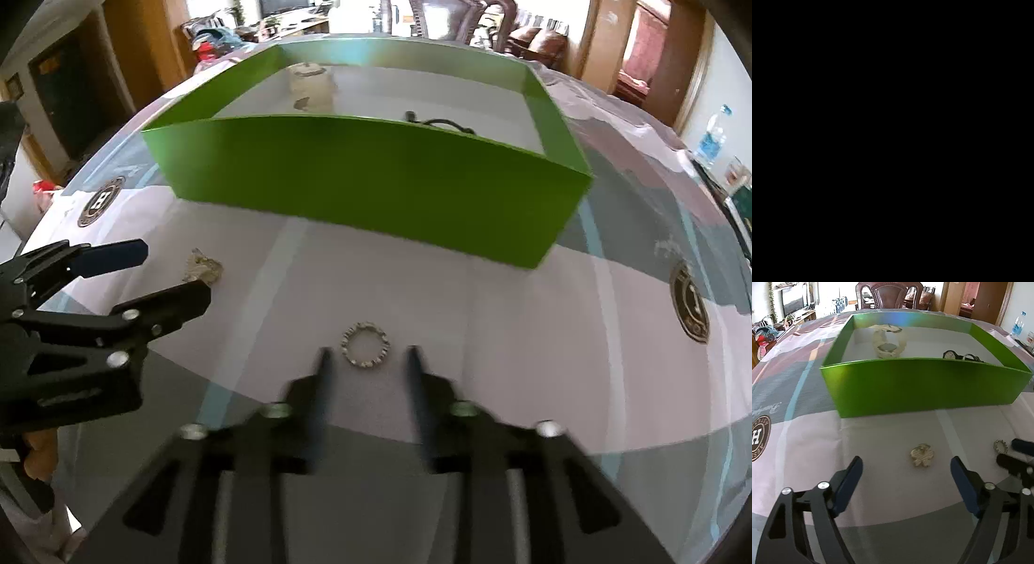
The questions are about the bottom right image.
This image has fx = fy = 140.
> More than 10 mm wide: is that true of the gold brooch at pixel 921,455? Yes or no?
Yes
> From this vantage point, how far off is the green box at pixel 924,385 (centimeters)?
13.2 cm
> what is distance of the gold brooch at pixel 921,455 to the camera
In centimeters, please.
12.7 cm
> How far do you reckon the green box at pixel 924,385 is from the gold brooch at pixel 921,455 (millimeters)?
66 mm
